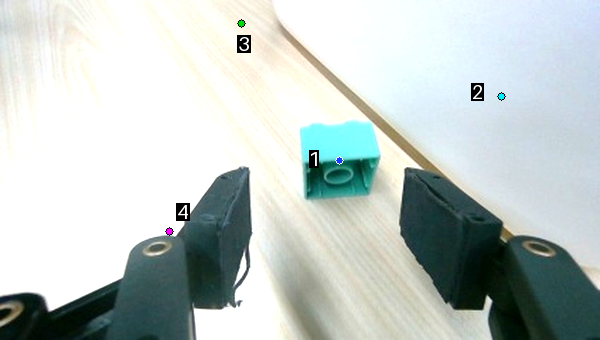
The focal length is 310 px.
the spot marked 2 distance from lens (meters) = 0.111
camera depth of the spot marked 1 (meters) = 0.124
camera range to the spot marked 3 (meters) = 0.238
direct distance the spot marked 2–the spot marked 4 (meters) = 0.149
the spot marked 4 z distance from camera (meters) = 0.143
